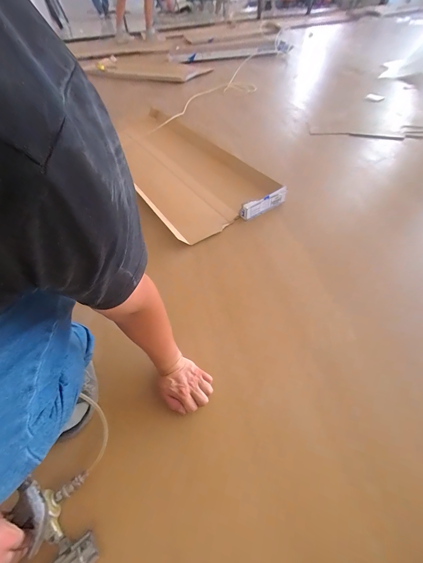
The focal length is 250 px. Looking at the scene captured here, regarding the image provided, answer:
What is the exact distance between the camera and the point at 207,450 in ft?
1.842

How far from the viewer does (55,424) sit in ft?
0.939

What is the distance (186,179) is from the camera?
4.017ft

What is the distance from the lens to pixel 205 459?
551 mm

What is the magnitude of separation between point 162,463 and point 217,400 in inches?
7.00

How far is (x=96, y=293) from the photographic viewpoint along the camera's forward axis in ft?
0.817

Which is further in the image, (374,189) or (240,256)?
(374,189)

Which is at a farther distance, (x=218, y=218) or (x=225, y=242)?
(x=218, y=218)

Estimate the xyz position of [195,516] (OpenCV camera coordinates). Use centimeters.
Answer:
(-3.2, 46.8, 48.6)

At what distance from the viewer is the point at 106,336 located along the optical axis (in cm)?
69.1

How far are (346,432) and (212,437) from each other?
29.6 centimetres

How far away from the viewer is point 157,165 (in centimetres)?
130.8

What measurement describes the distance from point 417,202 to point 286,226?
749mm

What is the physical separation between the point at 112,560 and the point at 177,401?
0.272m

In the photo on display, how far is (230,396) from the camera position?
60.4 cm

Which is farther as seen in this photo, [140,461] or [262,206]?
[262,206]

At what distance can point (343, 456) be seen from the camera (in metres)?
0.523

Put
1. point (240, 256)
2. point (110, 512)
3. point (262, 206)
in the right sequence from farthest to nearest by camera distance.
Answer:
point (262, 206)
point (240, 256)
point (110, 512)

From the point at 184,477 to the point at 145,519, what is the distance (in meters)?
0.097

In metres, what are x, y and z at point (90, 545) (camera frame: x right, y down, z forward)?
(-0.208, 0.454, 0.417)

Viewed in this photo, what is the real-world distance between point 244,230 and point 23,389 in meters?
0.854

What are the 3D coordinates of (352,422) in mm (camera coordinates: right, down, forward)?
(314, 313, 555)

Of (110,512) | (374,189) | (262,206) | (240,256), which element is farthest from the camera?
(374,189)
